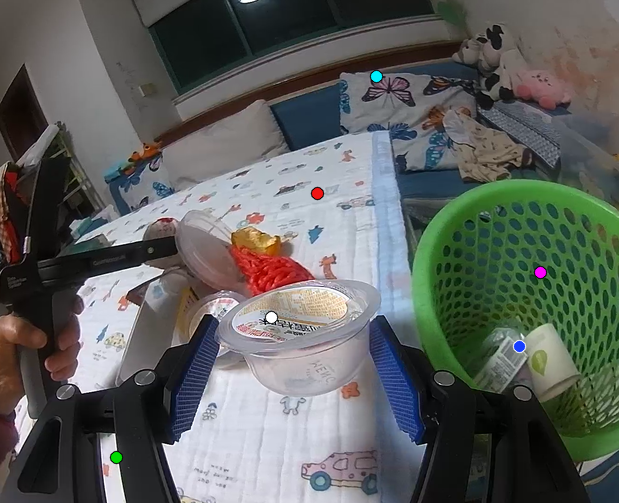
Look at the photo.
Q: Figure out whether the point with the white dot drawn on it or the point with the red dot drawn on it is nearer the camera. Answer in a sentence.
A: When the point with the red dot drawn on it and the point with the white dot drawn on it are compared by distance to the camera, the closer is the point with the white dot drawn on it.
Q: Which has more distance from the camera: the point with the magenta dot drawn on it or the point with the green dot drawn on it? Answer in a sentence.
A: Of the point with the green dot drawn on it and the point with the magenta dot drawn on it, the camera is farther from the point with the magenta dot drawn on it.
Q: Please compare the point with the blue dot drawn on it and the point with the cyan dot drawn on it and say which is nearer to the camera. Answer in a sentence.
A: Of the two, the point with the blue dot drawn on it and the point with the cyan dot drawn on it, the one nearest the camera is the point with the blue dot drawn on it.
